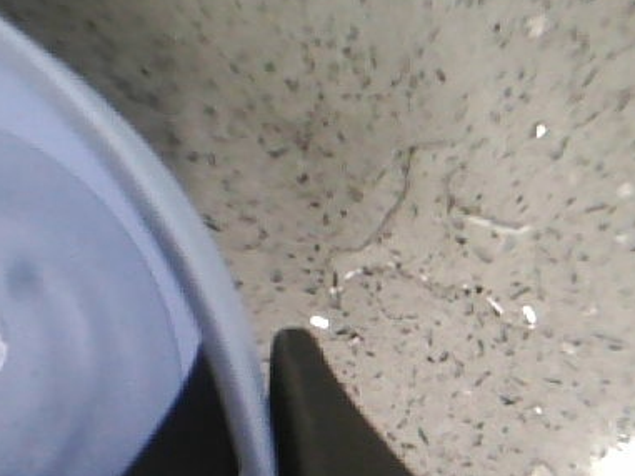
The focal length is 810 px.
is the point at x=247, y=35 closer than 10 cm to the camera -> no
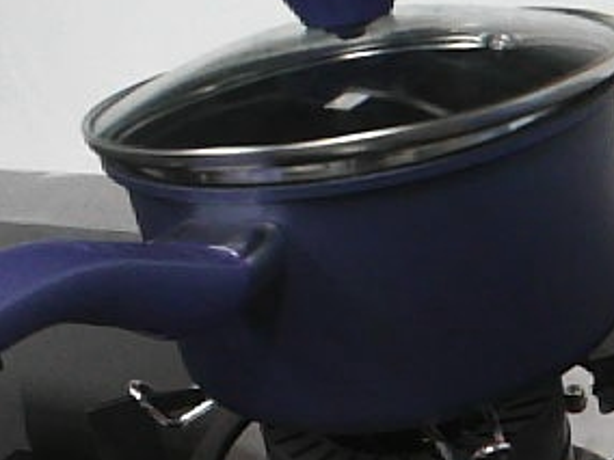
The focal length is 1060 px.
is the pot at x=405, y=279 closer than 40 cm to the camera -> yes
